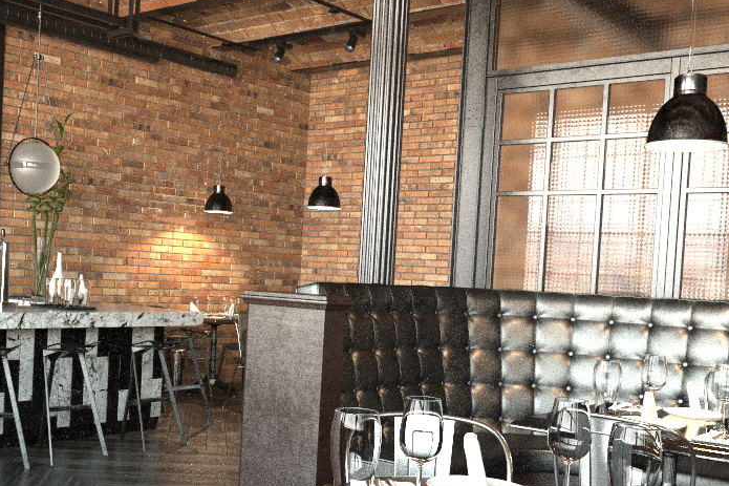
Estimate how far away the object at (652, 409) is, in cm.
331.6
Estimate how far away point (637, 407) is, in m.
3.780
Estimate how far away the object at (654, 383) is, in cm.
350.9
